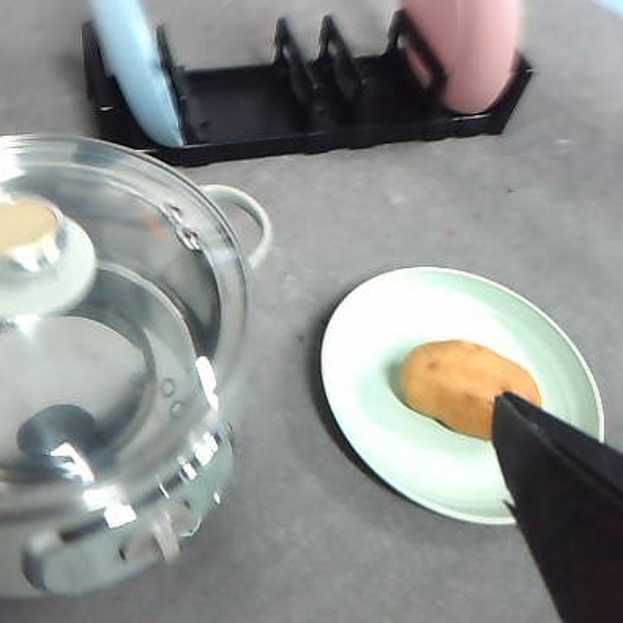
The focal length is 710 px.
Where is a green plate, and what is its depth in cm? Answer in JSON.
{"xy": [443, 469], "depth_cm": 49.5}
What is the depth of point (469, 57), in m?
0.620
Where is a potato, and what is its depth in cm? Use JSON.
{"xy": [455, 379], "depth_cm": 48.5}
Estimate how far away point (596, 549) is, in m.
0.085
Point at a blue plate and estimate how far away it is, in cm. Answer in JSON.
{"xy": [125, 30], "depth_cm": 50.9}
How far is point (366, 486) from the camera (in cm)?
48.5
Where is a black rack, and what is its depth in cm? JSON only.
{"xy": [286, 106], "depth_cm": 72.0}
